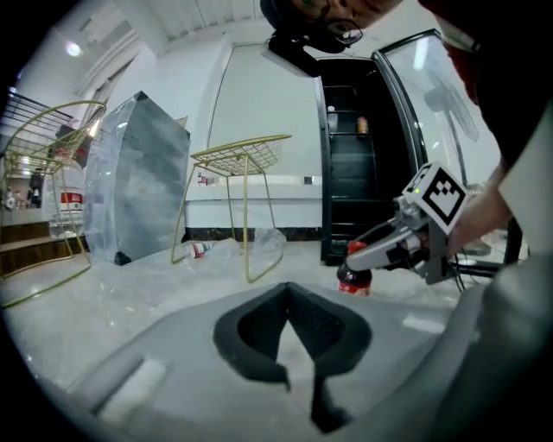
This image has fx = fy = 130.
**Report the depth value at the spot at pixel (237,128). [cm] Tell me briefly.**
Somewhere near 100.0cm.

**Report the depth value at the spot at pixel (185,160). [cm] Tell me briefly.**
Somewhere near 75.4cm.

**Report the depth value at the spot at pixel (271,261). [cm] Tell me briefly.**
Somewhere near 52.8cm.

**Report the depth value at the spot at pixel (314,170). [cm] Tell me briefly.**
Somewhere near 106.4cm.

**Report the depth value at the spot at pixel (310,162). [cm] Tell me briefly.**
Somewhere near 105.8cm.

